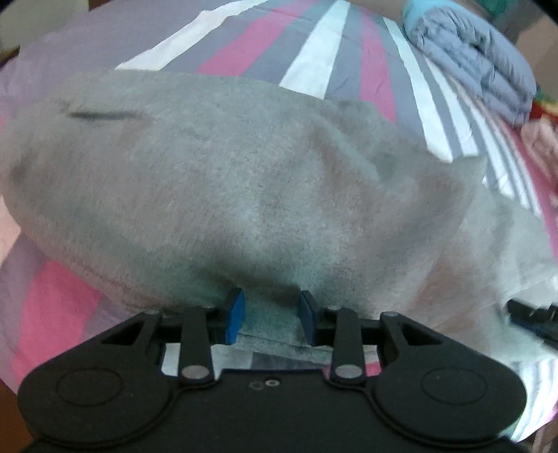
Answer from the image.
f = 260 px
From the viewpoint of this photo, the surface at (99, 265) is 14 cm away.
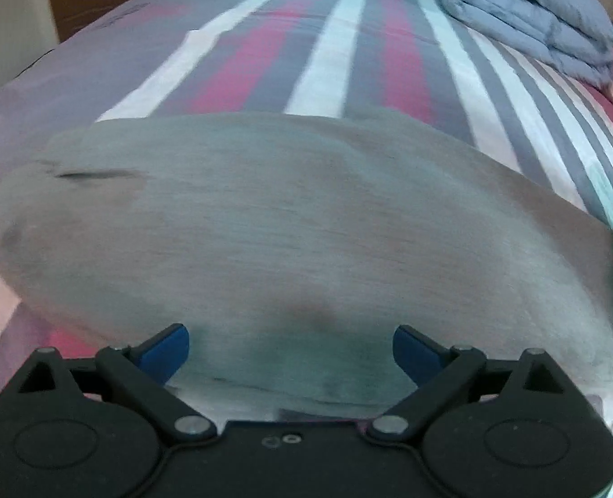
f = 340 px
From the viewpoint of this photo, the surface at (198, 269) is 19 cm away.
